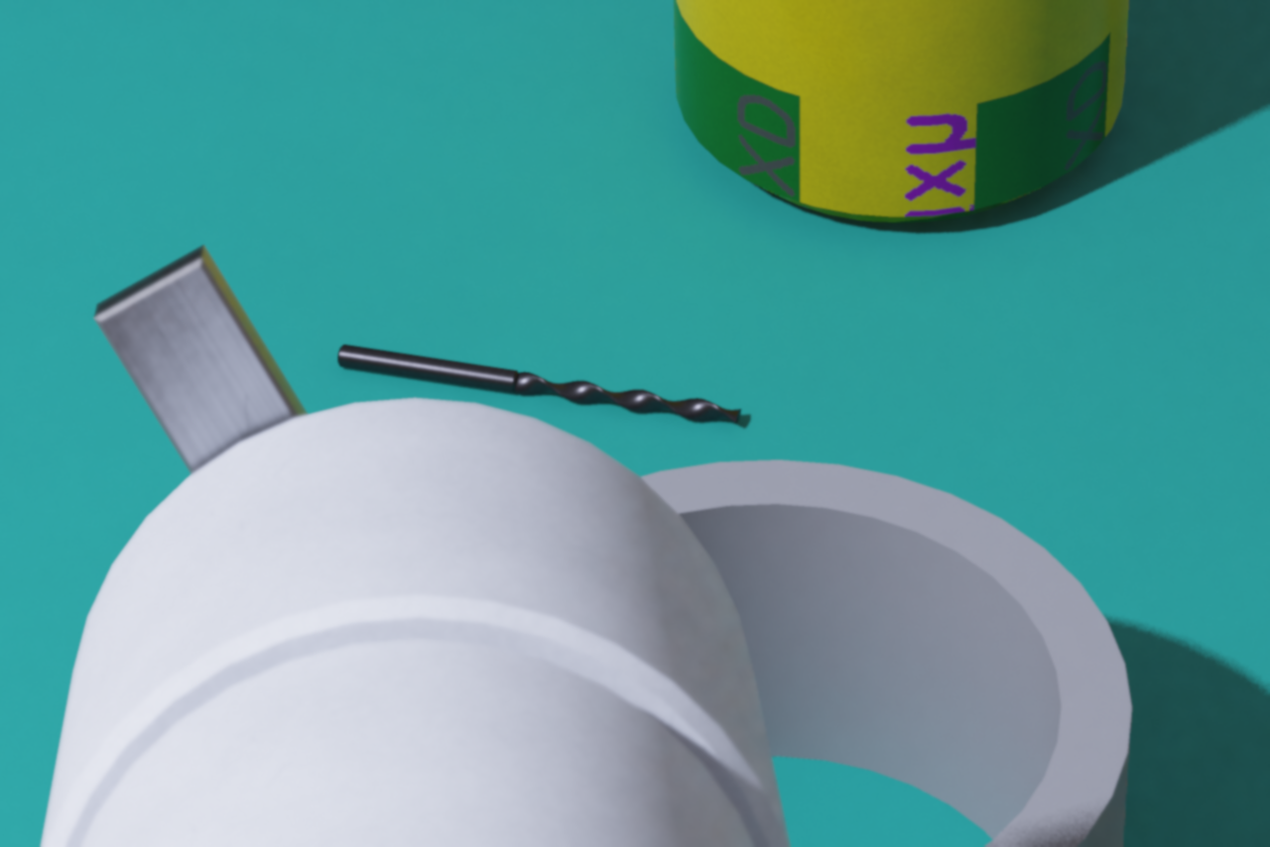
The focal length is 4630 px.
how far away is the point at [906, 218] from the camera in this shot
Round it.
74 centimeters
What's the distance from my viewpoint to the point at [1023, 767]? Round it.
63 centimeters
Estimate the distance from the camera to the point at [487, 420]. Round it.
45 centimeters
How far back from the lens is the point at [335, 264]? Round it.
75 centimeters
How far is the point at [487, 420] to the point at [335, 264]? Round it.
30 centimeters
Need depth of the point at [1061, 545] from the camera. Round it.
69 centimeters
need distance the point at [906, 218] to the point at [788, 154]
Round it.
2 centimeters
